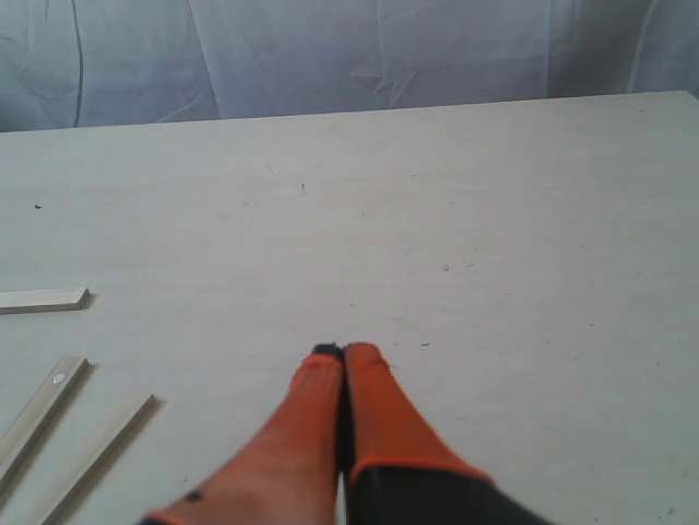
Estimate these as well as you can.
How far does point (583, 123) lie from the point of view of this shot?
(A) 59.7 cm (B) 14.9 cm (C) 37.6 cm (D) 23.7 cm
A
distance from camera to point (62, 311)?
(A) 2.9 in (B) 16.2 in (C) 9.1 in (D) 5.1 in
B
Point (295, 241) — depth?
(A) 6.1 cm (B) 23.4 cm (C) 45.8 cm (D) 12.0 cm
C
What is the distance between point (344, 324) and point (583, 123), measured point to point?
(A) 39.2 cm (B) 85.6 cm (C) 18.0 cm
A
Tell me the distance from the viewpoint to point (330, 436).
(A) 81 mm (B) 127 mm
A
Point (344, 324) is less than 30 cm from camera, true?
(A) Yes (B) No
B
